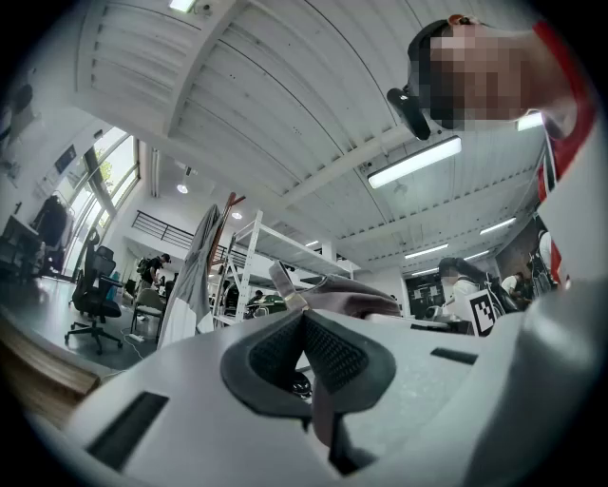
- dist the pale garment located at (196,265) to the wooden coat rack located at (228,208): 0.3 m
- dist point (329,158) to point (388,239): 2.8 m
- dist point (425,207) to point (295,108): 2.8 m
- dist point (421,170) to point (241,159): 2.6 m
